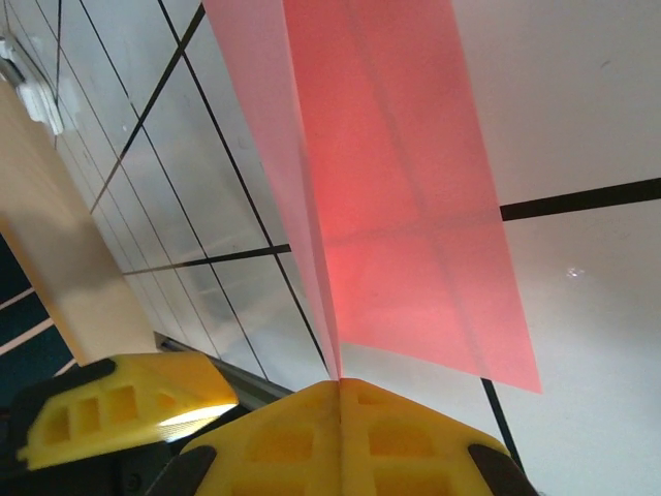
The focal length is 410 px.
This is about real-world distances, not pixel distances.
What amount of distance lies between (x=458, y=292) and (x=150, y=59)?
19.5 centimetres

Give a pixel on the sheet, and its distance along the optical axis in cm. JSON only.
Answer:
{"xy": [414, 207], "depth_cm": 11.8}

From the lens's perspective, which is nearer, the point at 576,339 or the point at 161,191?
the point at 576,339

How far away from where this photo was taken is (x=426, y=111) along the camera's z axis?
10.2cm

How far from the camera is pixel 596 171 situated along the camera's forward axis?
80 millimetres

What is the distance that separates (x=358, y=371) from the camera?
0.19m

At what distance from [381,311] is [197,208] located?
15.2 centimetres

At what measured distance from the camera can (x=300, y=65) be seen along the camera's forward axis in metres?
0.13

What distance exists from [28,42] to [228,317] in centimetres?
35.9

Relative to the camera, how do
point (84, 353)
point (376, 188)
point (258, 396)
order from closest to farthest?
point (376, 188) → point (258, 396) → point (84, 353)

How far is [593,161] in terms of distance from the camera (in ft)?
0.26

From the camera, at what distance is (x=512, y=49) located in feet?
0.27

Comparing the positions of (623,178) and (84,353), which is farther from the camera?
(84,353)

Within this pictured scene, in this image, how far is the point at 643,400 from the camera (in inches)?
3.66

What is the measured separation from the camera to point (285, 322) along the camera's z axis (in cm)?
23.0

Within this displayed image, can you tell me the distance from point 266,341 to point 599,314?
0.677ft

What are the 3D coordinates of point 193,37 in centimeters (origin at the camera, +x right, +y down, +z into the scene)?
(-5.7, -9.0, 16.9)

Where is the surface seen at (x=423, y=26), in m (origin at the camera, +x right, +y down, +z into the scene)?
(0.021, -0.052, 0.093)
